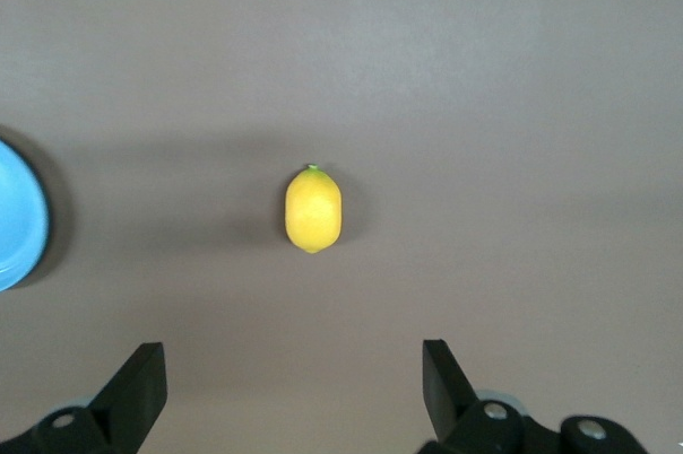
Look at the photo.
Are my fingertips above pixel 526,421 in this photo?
Yes.

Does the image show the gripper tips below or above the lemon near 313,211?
The gripper tips appear below the lemon near 313,211 in the image.

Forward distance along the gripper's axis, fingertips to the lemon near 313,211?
11 in ahead.

